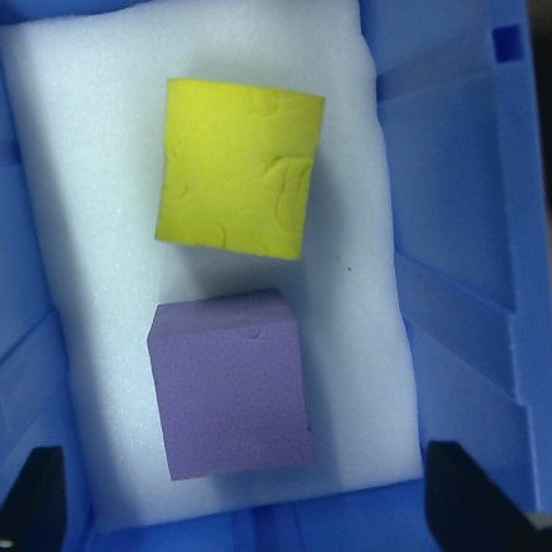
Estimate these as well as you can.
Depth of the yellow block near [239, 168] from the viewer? about 223 millimeters
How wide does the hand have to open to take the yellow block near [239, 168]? about 56 millimeters
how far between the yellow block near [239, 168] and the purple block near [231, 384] about 85 millimeters
